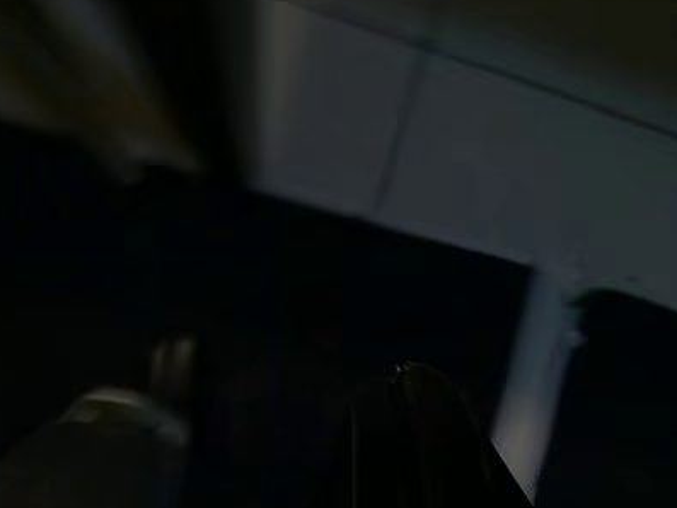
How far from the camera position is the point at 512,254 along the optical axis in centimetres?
77.0

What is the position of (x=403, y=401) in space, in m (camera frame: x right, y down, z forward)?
(0.009, 0.020, 0.091)

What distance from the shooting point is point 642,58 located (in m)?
0.868

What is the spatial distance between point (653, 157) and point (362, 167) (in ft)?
1.221

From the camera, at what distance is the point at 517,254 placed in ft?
2.530

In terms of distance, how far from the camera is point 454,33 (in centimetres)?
84.4

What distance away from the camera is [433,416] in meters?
0.086

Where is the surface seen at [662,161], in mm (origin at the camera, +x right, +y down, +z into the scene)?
(401, -115, 858)

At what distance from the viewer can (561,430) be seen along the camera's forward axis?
2.369ft

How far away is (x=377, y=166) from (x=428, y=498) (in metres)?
0.723

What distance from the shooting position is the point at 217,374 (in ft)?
2.343

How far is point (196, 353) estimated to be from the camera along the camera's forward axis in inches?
28.24

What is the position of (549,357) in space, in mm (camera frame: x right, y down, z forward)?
(229, 112, 740)

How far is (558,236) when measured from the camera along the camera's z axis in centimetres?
79.3
